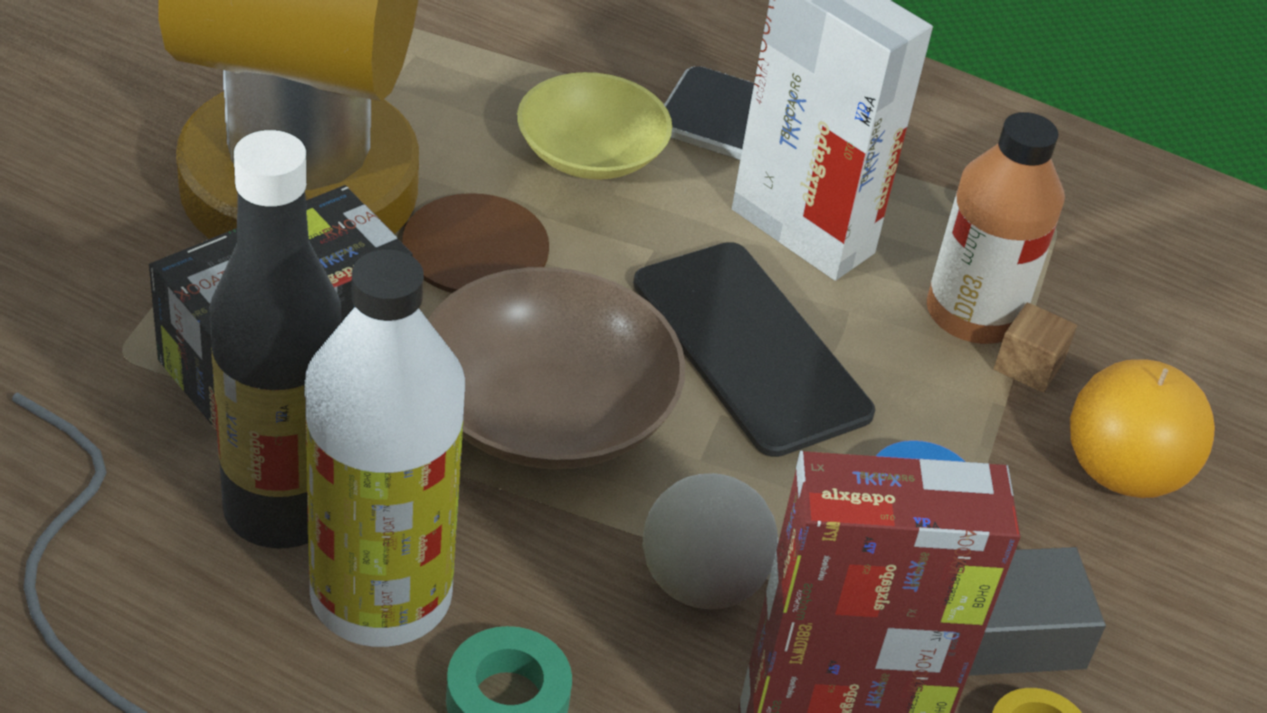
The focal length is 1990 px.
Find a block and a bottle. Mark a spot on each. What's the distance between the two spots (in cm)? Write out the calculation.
Block: pixel (1034, 346), depth ≈ 110.8 cm
Bottle: pixel (998, 232), depth ≈ 109.1 cm
Difference across the image ≈ 6.7 cm
Depth difference = 110.8 - 109.1 = 1.7 cm
Straight-line distance = sqrt(difference across the image^2 + depth difference^2) = sqrt(6.7^2 + 1.7^2) = 6.9 cm
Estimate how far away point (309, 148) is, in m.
1.110
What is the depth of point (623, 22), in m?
1.335
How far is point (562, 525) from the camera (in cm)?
102.3
